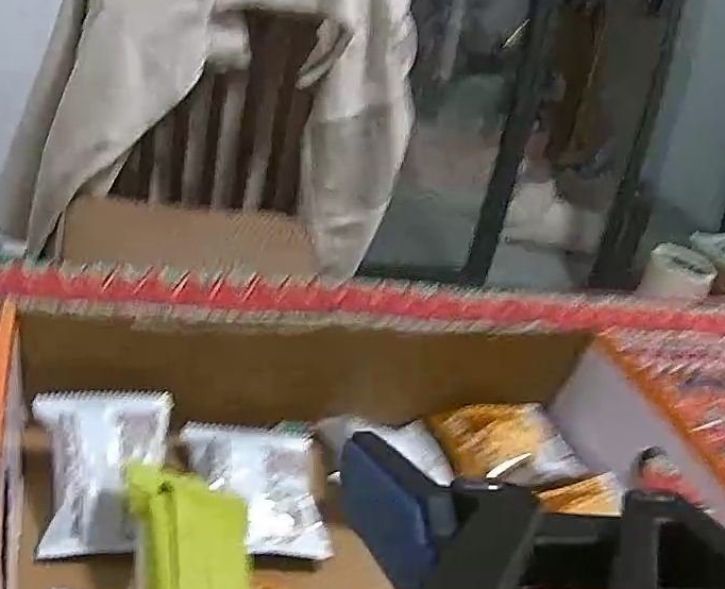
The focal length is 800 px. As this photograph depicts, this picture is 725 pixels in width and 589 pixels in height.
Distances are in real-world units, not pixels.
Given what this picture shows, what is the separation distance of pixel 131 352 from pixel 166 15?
79.1 cm

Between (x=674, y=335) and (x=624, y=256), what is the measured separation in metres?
1.967

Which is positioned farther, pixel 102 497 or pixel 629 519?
pixel 102 497

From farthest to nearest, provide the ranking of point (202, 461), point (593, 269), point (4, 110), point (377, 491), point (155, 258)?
point (593, 269) > point (4, 110) > point (155, 258) > point (202, 461) > point (377, 491)

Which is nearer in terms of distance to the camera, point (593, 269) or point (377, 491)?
point (377, 491)

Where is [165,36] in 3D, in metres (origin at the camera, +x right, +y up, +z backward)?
(-0.260, 0.352, -1.019)

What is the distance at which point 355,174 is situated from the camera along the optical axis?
3.916 feet

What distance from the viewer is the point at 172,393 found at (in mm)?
367

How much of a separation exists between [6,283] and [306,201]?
766 millimetres

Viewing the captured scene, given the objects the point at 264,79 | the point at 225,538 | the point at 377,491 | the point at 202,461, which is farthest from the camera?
the point at 264,79

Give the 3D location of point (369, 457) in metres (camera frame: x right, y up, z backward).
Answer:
(0.002, -0.027, -0.132)

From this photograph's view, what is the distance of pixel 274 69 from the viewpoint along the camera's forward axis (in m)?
1.113

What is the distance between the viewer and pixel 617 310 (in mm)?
642

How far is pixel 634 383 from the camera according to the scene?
0.410 metres

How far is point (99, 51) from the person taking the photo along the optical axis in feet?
3.270

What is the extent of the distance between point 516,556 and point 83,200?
1077 mm

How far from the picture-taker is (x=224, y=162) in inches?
45.86

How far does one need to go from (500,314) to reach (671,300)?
21.4 centimetres

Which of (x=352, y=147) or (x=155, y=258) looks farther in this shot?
(x=352, y=147)

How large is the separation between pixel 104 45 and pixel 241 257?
34.6cm

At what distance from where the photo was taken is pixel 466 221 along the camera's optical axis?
2313 millimetres

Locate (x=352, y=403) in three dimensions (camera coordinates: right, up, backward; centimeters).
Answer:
(-0.4, -5.5, -40.4)

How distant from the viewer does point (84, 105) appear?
1.013 metres
